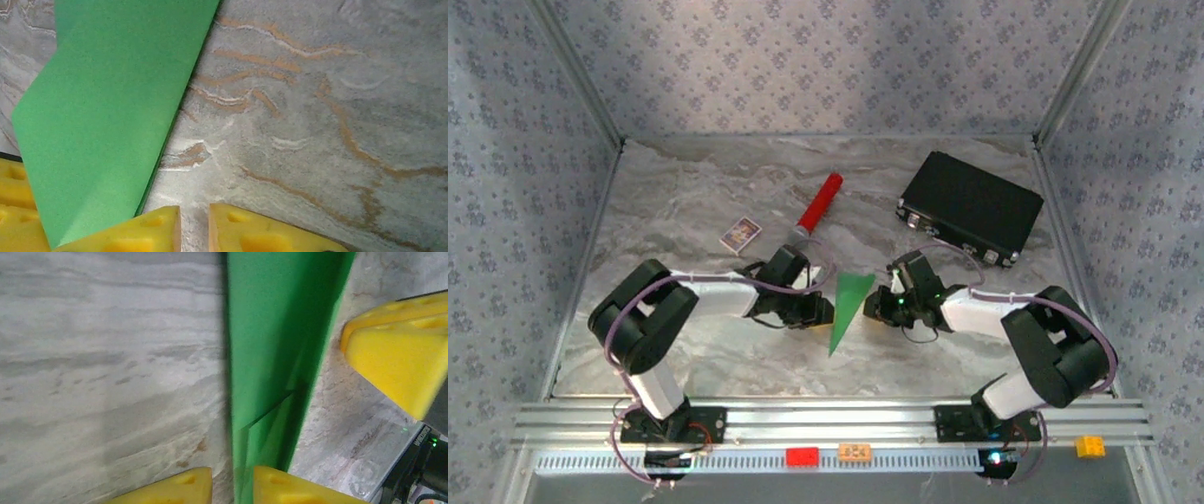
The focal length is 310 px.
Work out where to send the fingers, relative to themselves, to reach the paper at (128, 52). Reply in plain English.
Using the gripper's own axes, the move from the fingertips to the paper at (128, 52) is 2.1 centimeters left, 4.3 centimeters up and 2.7 centimeters forward.
